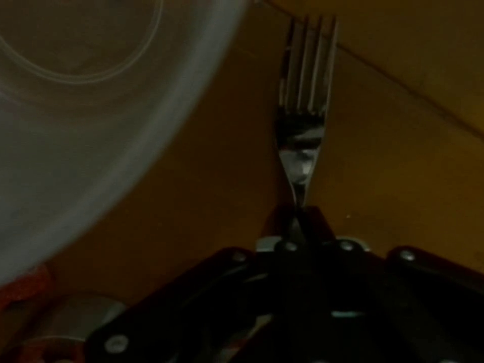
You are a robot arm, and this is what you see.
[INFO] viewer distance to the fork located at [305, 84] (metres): 0.155
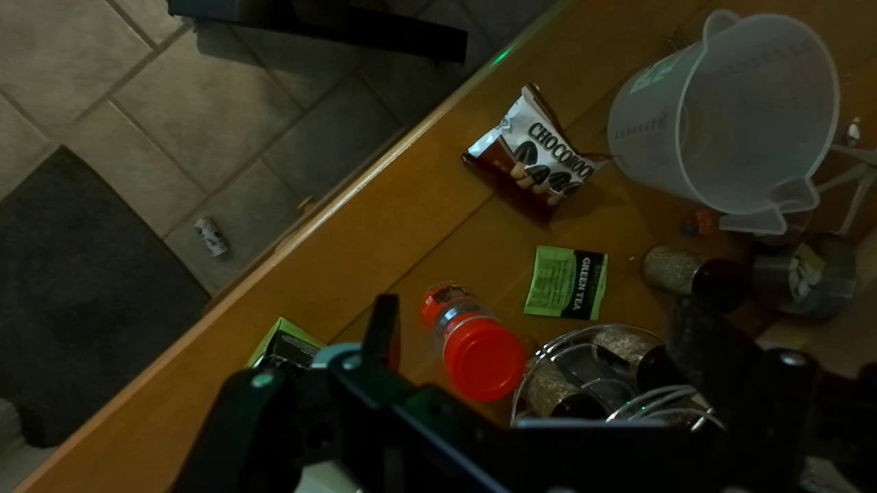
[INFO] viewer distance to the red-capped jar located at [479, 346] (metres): 0.332
